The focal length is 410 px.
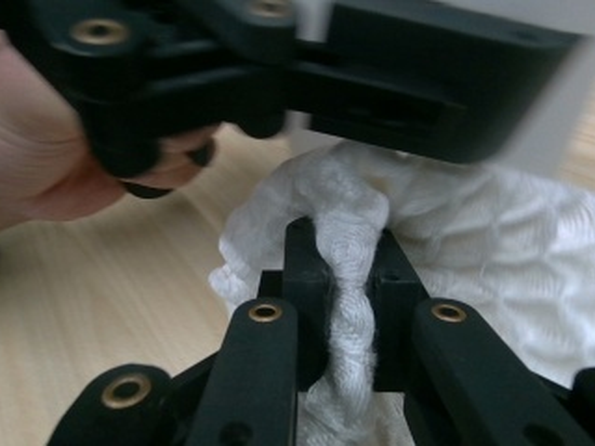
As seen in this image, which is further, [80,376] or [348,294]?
[80,376]

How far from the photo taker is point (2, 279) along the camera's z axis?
0.19 metres

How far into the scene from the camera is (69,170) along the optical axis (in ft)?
0.43

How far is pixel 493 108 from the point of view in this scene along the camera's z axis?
0.200ft

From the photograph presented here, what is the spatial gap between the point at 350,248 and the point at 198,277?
103 mm

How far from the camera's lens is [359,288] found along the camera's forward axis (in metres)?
0.08

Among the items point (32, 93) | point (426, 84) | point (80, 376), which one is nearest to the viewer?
point (426, 84)

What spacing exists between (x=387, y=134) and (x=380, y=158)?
0.074 ft

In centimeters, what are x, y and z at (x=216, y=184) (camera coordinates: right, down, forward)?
(-4.0, -1.9, 20.2)

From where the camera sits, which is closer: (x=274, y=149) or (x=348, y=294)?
(x=348, y=294)

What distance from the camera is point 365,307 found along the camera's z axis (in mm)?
77

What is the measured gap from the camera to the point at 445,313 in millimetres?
71

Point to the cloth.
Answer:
(499, 251)

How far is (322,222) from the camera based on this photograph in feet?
0.29

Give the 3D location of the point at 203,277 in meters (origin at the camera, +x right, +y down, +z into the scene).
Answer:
(-0.039, 0.023, 0.168)

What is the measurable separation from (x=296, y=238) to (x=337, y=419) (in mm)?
37

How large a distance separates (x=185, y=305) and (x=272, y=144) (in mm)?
97

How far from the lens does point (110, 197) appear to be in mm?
157
